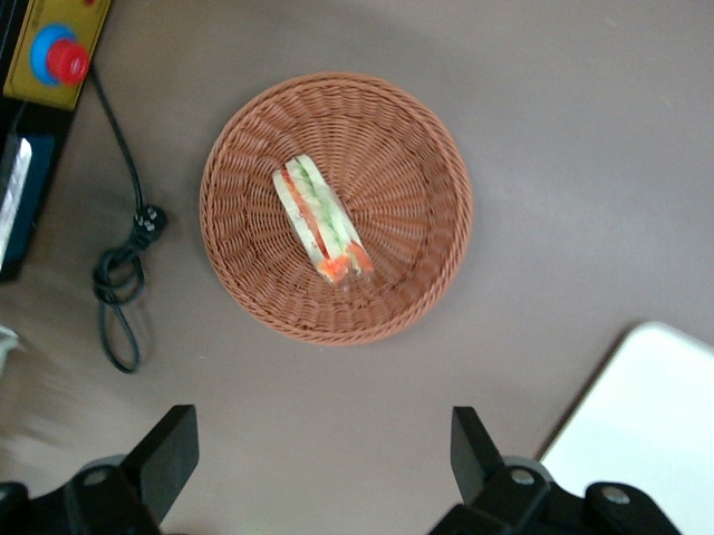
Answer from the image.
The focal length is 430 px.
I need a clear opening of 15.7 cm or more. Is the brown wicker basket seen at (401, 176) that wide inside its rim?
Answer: yep
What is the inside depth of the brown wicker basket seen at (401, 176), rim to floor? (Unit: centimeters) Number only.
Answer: 4.2
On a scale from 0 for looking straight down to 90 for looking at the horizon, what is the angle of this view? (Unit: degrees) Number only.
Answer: 12
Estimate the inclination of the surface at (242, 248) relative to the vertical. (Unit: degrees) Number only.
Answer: 35
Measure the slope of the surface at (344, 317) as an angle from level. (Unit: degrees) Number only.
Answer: 53
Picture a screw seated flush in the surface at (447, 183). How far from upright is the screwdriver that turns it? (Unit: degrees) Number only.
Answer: 62
